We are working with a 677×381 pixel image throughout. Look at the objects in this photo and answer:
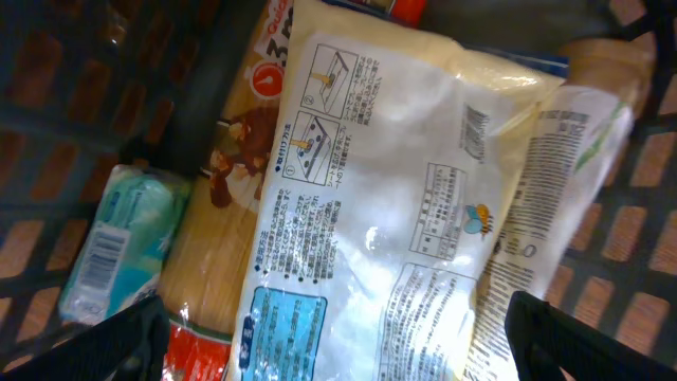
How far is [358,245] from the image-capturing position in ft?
0.49

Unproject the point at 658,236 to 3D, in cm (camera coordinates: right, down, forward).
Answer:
(13.1, 1.9, 14.0)

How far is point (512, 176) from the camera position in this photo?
0.532 ft

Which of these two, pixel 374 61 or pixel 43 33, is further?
pixel 374 61

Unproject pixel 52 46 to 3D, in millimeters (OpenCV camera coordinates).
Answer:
(-103, -52, 122)

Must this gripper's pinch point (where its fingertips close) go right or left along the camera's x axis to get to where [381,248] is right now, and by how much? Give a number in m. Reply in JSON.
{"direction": "right", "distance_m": 0.019}

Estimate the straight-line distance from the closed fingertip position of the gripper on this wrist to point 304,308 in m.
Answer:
0.06

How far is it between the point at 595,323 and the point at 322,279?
12.2 centimetres

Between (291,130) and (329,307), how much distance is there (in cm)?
8.0

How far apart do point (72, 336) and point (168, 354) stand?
0.06 meters

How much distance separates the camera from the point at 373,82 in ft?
0.51

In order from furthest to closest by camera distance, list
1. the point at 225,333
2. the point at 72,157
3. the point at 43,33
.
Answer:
the point at 225,333
the point at 72,157
the point at 43,33

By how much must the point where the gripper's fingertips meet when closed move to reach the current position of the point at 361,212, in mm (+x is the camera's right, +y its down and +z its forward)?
(10, -24, 55)

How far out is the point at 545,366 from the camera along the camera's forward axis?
0.256ft

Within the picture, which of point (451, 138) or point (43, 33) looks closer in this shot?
point (43, 33)

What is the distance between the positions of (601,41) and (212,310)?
234mm

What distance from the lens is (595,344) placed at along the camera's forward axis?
0.07 meters

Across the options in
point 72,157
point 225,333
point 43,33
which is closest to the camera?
point 43,33

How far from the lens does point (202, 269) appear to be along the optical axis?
0.17 m

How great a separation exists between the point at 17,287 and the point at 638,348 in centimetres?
25.4

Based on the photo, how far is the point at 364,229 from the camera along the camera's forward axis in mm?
151

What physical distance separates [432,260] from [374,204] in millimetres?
36

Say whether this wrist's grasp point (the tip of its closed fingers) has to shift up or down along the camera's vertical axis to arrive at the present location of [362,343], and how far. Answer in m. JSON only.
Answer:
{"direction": "down", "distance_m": 0.035}

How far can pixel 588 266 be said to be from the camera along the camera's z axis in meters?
0.16

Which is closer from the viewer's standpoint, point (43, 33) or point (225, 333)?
point (43, 33)

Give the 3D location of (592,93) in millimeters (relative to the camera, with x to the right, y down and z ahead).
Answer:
(117, -45, 157)

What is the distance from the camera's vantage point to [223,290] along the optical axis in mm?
173
